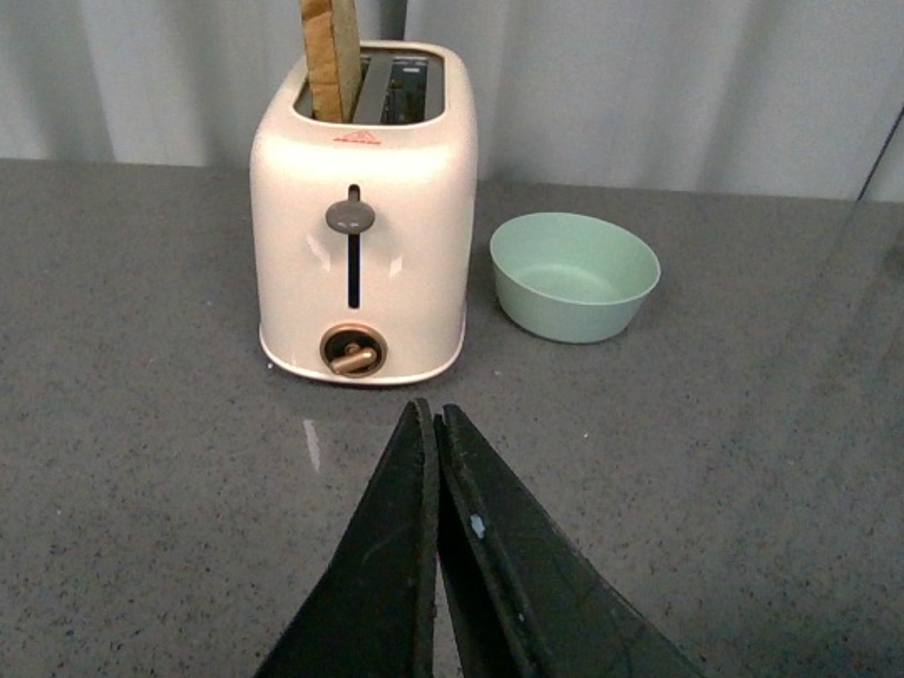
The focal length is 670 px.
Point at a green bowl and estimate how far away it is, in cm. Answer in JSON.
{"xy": [575, 275], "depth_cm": 53.5}
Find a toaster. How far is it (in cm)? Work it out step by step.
Position in the image: (362, 201)
Edges: (253, 213), (472, 213)
Apparent size = 472 - 253 = 219 px
True size ≈ 12.0 cm
Depth = focal length × true size / apparent size = 670 × 12.0 / 219 = 36.7 cm
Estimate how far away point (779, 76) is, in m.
0.602
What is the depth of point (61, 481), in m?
0.363
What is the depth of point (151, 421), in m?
0.400
